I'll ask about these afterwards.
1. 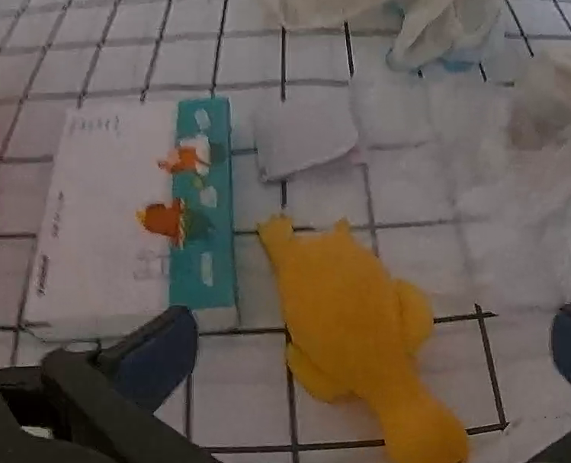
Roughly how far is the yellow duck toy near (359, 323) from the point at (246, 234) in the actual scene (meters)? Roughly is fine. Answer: roughly 0.07 m
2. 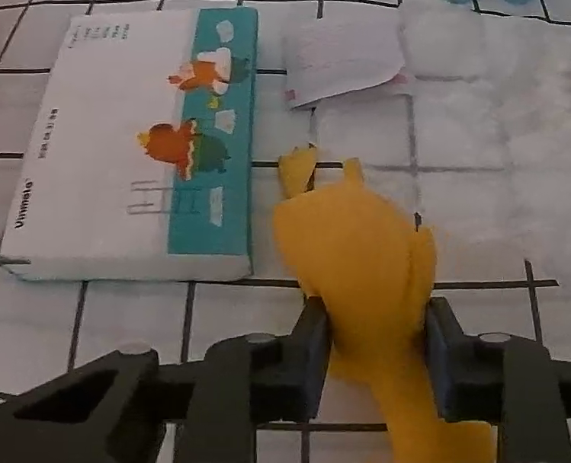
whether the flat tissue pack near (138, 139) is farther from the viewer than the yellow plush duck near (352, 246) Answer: yep
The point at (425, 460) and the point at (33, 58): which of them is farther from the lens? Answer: the point at (33, 58)
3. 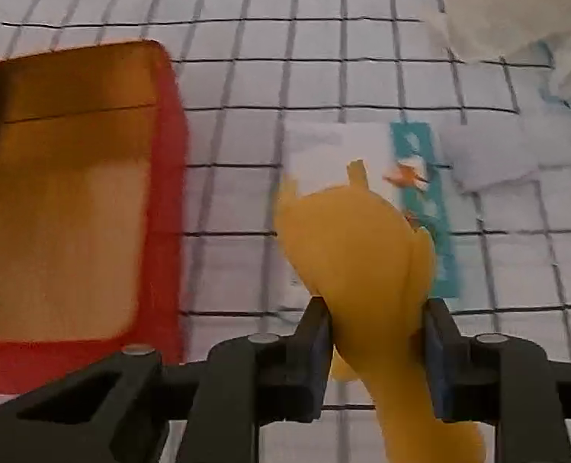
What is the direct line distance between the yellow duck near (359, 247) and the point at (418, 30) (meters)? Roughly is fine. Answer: roughly 0.30 m
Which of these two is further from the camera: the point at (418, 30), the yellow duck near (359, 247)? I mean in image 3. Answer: the point at (418, 30)
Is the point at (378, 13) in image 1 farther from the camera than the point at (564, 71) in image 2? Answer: yep
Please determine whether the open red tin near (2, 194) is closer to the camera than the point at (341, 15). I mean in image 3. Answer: yep
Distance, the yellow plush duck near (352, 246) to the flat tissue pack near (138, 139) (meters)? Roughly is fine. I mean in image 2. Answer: roughly 0.09 m
